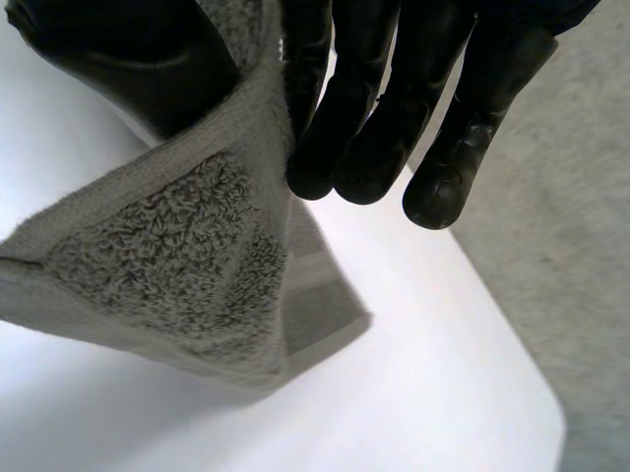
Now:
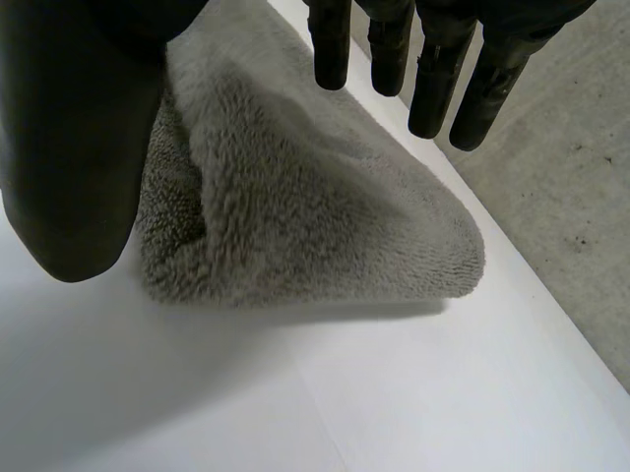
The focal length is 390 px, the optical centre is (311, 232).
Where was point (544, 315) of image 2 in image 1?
[416, 226]
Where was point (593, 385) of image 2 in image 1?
[443, 278]
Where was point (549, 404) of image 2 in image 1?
[380, 287]
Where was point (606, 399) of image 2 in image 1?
[453, 287]
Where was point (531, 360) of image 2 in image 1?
[377, 258]
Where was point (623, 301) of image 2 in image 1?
[486, 214]
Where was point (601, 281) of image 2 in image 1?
[472, 198]
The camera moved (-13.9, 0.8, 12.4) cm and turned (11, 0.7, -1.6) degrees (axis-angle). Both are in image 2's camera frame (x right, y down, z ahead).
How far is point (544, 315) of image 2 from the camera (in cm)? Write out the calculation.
Same point in image 1: (416, 226)
Lens distortion: small
With the camera's turn undone = (416, 226) rotated by (-11, -0.7, 1.6) degrees = (412, 304)
Shift in x = 412 - 544 = -132 px
Pixels from centre = 412 - 311 = 101 px
Depth = (focal length * move right - pixels from centre * move ahead) / shift = (390 * (-13.9) - 101 * 12.4) / (-132) = (-5421 - 1252.4) / (-132) = -6673.4 / (-132) = 50.6 cm
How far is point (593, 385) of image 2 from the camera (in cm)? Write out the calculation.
Same point in image 1: (443, 278)
Lens distortion: small
With the camera's turn undone = (443, 278) rotated by (-11, -0.7, 1.6) degrees = (441, 360)
Shift in x = 441 - 593 = -152 px
Pixels from centre = 441 - 311 = 130 px
Depth = (focal length * move right - pixels from centre * move ahead) / shift = (390 * (-13.9) - 130 * 12.4) / (-152) = (-5421 - 1612) / (-152) = -7033 / (-152) = 46.3 cm
